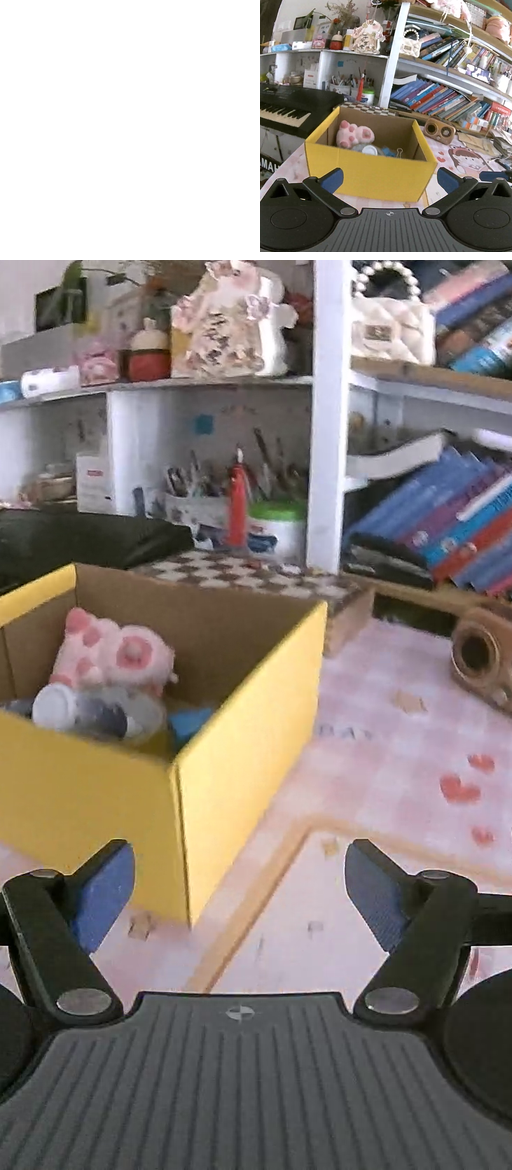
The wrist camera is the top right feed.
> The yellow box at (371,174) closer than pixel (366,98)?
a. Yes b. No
a.
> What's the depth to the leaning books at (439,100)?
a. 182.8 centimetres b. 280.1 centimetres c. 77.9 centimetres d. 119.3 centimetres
c.
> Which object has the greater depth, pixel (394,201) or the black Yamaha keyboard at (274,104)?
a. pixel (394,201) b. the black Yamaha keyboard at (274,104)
b.
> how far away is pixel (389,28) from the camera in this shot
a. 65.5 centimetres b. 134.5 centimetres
a.
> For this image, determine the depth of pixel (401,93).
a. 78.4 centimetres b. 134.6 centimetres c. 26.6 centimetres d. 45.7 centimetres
a.
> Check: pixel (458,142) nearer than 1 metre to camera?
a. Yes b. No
a.
